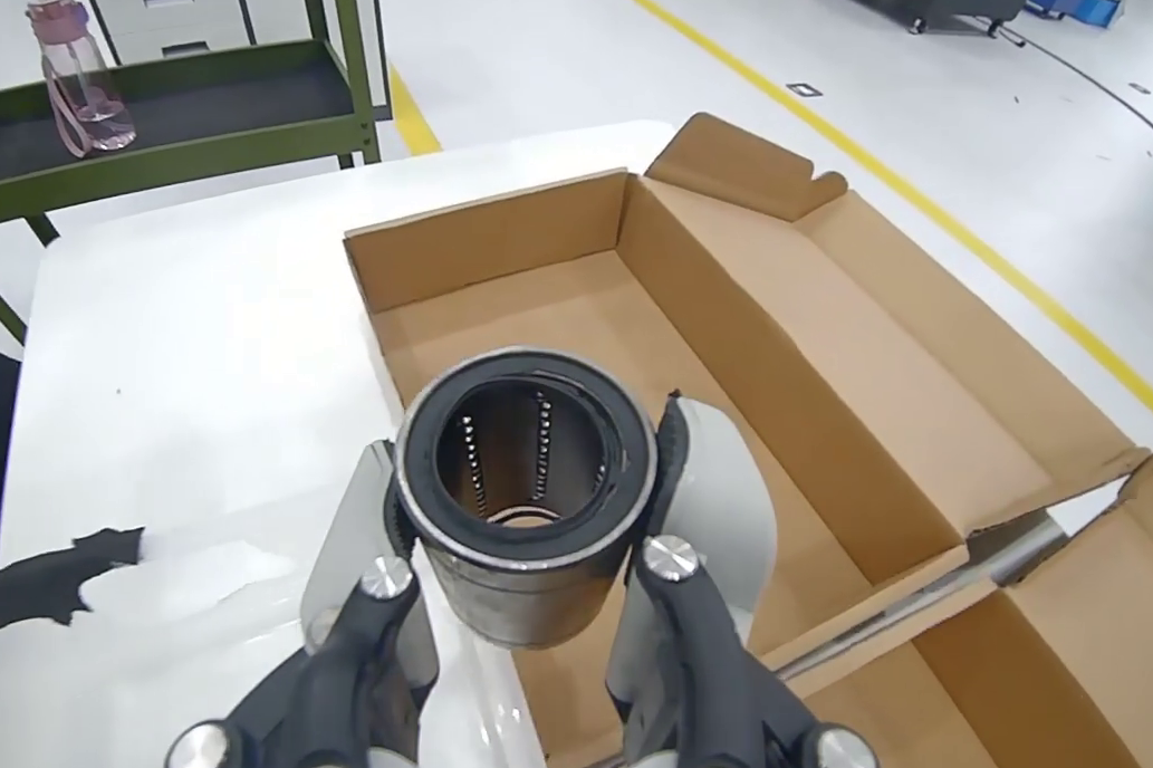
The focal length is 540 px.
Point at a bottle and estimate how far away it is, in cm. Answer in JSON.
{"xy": [90, 117], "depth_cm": 78.3}
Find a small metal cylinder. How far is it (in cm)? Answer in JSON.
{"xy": [527, 461], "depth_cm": 13.9}
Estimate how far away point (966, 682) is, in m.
0.244
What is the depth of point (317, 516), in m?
0.302
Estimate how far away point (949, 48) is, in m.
2.276
